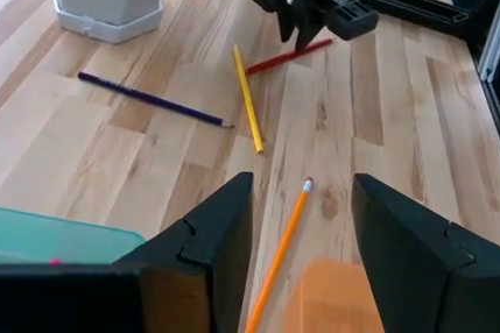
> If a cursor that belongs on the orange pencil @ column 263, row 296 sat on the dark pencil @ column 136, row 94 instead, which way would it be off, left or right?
left
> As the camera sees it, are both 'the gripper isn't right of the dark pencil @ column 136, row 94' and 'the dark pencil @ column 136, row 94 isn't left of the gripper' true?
no
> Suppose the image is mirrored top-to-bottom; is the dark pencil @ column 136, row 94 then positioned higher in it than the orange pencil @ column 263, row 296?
no
